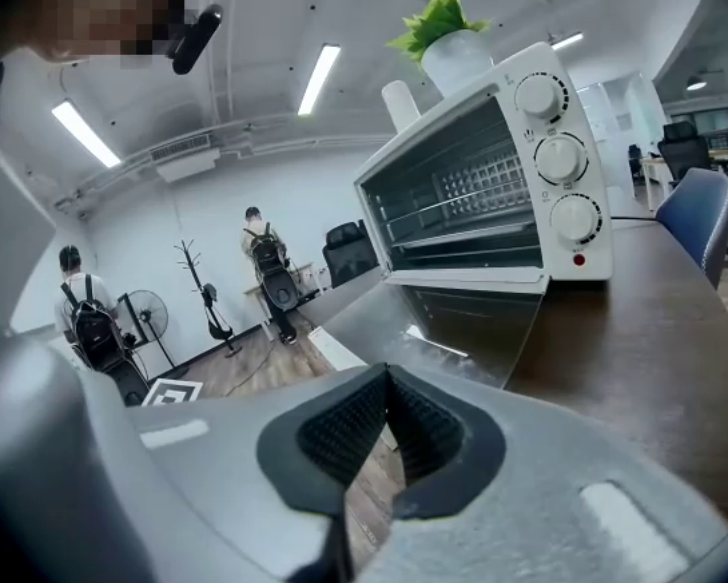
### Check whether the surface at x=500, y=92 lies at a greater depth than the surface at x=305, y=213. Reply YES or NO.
NO.

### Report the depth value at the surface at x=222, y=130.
In this image, the depth of the surface at x=222, y=130 is roughly 2.09 metres.

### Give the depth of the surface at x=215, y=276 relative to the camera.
From where the picture was taken, the surface at x=215, y=276 is about 3.00 metres away.

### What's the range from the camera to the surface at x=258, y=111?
The surface at x=258, y=111 appears at a camera distance of 2.40 metres.

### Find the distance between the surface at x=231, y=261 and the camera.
The z-distance from the camera to the surface at x=231, y=261 is 3.09 metres.

